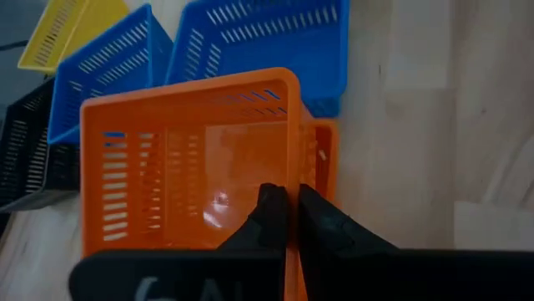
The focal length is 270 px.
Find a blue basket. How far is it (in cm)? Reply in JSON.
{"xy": [119, 65], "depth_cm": 34.5}
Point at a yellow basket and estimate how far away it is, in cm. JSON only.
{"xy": [62, 28], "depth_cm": 42.4}
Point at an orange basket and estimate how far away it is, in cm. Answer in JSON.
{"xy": [188, 141], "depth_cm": 18.1}
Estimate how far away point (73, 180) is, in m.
0.32
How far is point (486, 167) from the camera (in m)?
0.17
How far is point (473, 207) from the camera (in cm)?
16.8
